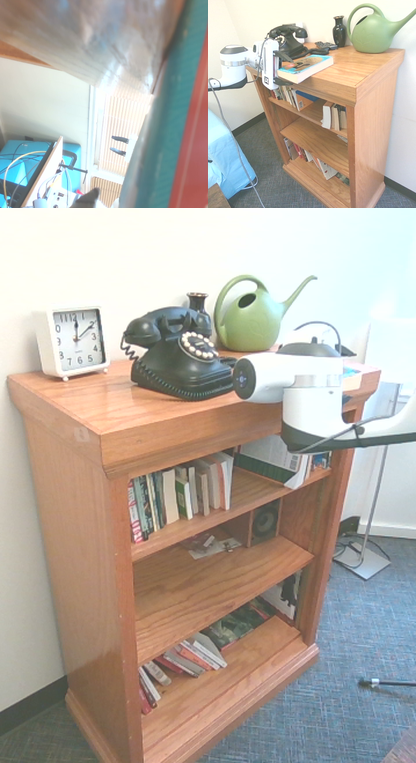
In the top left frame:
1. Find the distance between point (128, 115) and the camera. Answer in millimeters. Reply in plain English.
The distance from the camera to point (128, 115) is 2249 millimeters.
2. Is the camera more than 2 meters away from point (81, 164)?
Yes
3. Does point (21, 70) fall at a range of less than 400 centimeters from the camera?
Yes
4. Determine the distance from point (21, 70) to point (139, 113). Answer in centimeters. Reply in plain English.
Point (21, 70) and point (139, 113) are 99 centimeters apart.
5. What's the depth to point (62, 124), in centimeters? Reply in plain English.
The range from the camera to point (62, 124) is 245 centimeters.
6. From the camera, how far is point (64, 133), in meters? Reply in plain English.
From the viewpoint of this photo, point (64, 133) is 2.52 meters away.
